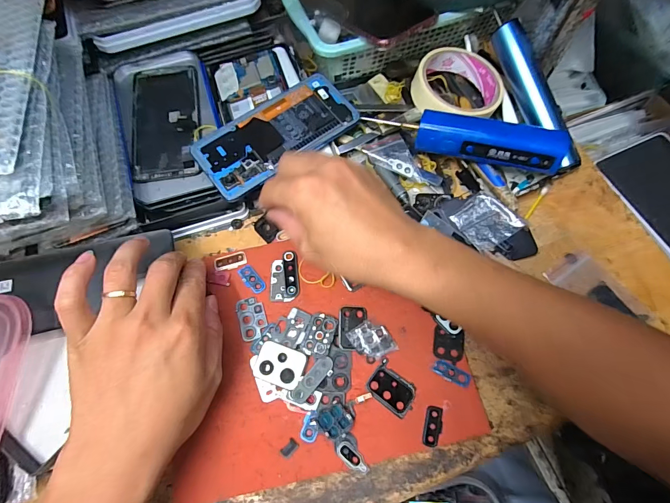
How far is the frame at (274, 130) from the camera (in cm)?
34.4
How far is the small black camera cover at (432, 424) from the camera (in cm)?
28.3
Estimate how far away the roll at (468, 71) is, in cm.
37.1
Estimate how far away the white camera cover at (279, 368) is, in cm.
30.1
